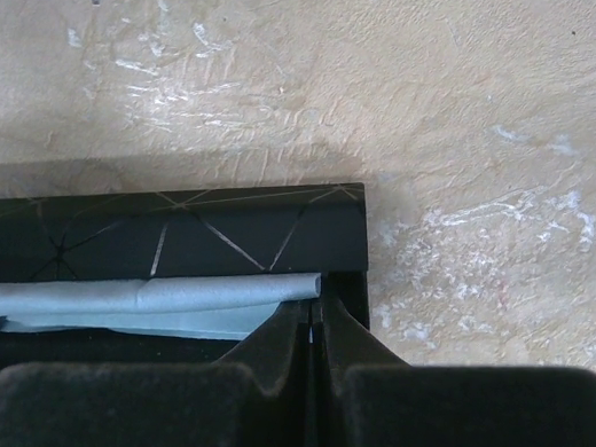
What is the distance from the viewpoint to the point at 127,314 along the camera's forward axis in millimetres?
140

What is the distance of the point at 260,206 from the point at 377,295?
0.06m

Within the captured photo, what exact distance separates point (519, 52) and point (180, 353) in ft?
0.46

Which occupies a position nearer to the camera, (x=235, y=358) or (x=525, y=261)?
(x=235, y=358)

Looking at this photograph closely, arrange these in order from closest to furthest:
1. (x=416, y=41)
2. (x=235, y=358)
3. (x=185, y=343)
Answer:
(x=235, y=358)
(x=416, y=41)
(x=185, y=343)

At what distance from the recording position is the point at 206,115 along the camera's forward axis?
144mm

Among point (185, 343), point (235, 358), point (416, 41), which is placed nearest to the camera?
point (235, 358)

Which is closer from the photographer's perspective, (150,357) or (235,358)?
(235,358)

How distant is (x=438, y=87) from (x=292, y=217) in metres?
0.06

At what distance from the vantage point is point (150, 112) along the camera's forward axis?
0.479ft

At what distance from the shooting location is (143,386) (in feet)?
0.11

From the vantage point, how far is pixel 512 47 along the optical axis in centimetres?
12.6

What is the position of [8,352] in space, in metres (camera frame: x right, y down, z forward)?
(-0.101, 0.045, 0.158)

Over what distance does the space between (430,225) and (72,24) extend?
128mm

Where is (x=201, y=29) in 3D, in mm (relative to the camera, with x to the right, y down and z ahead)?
(-29, -57, 136)

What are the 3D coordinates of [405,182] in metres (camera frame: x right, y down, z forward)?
(0.034, -0.013, 0.143)

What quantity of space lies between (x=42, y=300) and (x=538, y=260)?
15.5 cm

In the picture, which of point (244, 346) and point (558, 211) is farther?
point (558, 211)

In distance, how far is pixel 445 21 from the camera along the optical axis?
127 mm

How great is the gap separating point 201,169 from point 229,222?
1.31 inches

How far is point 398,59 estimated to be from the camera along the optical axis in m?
0.13

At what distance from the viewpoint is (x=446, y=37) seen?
0.419 feet

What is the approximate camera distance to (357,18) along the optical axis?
5.09 inches
